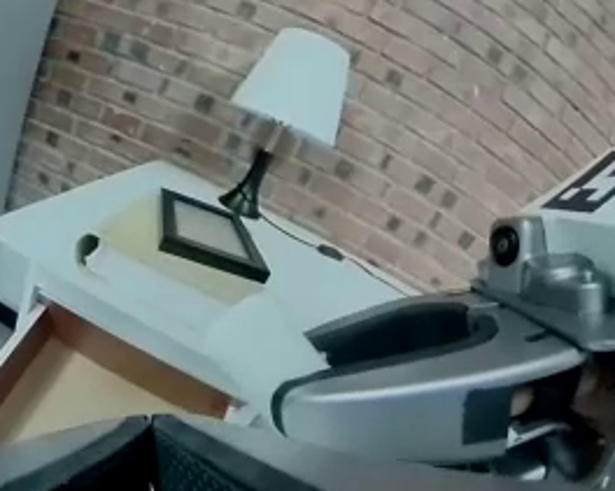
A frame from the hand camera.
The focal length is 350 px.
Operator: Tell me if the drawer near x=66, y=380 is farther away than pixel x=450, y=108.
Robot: No
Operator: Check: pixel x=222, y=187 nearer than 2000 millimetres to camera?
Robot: Yes
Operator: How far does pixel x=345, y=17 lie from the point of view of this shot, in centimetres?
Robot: 77.9 centimetres
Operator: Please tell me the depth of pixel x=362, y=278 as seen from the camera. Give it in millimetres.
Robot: 812 millimetres
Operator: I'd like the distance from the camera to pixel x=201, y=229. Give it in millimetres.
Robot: 363 millimetres
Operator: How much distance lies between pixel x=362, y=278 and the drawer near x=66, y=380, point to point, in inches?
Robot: 24.5 inches
